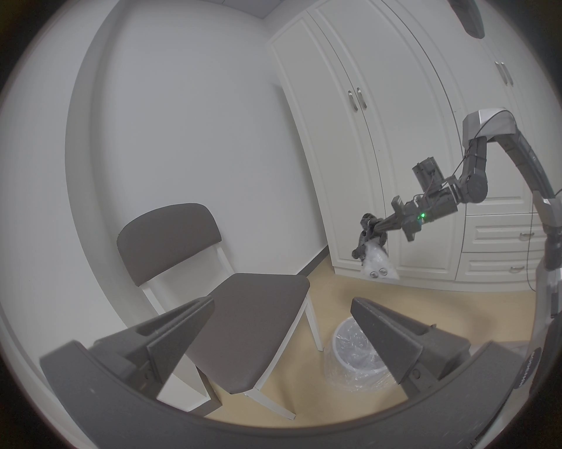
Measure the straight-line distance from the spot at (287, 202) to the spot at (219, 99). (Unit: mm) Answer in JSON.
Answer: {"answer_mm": 807}
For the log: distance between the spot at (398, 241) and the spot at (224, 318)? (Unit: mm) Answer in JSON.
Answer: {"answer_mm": 863}
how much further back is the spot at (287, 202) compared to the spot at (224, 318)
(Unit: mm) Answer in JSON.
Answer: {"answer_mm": 697}
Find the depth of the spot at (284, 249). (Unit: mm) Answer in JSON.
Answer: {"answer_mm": 1048}
